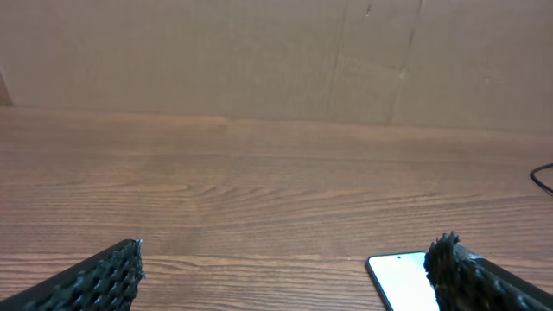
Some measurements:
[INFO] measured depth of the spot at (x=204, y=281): 27.0 centimetres
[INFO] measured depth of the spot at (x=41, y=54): 54.1 centimetres
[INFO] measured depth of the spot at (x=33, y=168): 40.3 centimetres
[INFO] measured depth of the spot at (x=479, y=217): 38.3 centimetres
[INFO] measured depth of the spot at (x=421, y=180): 44.9 centimetres
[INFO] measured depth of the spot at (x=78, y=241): 29.9 centimetres
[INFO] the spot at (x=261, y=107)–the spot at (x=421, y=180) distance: 34.5 centimetres
